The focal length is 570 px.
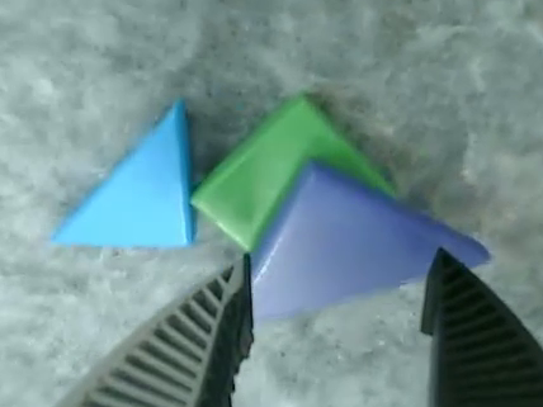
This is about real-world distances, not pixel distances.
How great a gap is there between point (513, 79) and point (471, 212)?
1.33 inches

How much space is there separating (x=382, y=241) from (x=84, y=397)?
0.068 m

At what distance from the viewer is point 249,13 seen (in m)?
0.122

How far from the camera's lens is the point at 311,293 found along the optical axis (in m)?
0.135

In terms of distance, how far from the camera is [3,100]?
133 millimetres

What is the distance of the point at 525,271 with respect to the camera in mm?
147

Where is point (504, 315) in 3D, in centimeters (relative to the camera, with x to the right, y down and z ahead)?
(4.2, 2.0, 10.1)

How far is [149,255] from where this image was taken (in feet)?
0.488

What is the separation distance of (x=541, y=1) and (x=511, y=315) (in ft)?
0.220

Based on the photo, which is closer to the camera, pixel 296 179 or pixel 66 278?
pixel 296 179

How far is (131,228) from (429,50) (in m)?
0.079

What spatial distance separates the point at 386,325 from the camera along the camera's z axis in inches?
6.13

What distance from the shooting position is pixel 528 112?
12.9 centimetres

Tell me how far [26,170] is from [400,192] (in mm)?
89

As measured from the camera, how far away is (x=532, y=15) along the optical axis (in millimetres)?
120

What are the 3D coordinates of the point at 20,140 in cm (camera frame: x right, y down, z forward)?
(-5.7, -1.5, 13.7)

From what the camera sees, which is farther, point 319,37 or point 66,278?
point 66,278

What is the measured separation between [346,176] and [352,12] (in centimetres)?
3.5

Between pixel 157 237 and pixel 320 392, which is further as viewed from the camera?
pixel 320 392

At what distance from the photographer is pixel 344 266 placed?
0.430 feet

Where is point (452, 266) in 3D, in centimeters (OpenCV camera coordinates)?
(3.8, 1.3, 11.8)
